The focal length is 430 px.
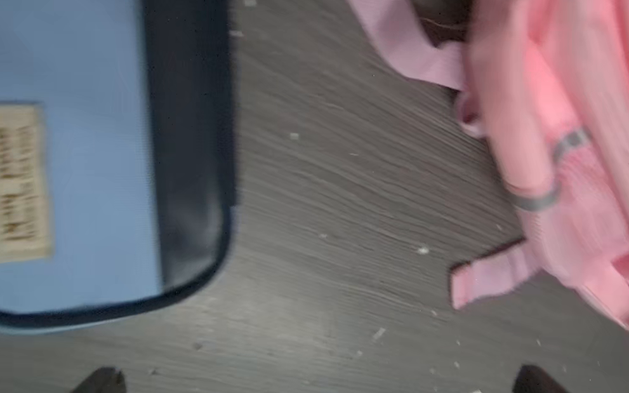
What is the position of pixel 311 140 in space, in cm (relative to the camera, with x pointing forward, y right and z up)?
(21.9, -0.1, 2.8)

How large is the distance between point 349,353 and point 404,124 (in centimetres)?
13.4

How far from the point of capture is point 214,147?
0.152m

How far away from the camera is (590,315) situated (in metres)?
0.363

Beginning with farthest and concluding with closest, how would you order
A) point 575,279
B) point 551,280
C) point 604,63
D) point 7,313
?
1. point 551,280
2. point 575,279
3. point 604,63
4. point 7,313

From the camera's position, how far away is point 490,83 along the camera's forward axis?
185 millimetres

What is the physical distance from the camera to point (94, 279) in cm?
14.9

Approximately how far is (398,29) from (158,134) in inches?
5.38

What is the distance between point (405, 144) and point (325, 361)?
13.0cm

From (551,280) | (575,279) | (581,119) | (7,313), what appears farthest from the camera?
(551,280)

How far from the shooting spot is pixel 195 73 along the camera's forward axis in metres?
0.142

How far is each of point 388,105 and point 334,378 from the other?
0.158 meters

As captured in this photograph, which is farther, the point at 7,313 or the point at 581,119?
the point at 581,119

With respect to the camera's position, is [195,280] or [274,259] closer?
[195,280]

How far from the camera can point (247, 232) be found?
0.220m

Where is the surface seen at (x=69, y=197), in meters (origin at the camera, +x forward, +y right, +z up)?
(0.139, -0.080, 0.000)

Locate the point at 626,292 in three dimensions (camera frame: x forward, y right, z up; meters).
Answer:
(0.273, 0.193, -0.054)

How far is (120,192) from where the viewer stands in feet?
0.469

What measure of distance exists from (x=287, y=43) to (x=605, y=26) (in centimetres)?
13.5

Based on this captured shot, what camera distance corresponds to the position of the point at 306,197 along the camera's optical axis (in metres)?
0.227

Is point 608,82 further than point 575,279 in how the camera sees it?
No

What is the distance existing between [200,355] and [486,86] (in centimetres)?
18.9

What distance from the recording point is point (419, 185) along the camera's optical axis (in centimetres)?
25.5
